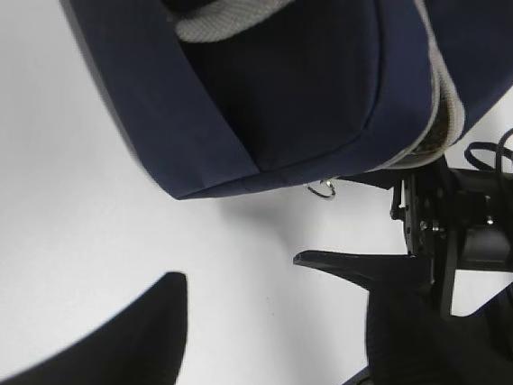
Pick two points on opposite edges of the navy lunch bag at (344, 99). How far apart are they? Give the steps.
True span ≈ 21.8 cm
Edges: (108, 99), (498, 99)
Span in the image = 498 - 108 = 390 px
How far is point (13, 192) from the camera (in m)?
0.269
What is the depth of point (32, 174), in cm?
27.4
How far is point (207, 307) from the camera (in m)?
0.330
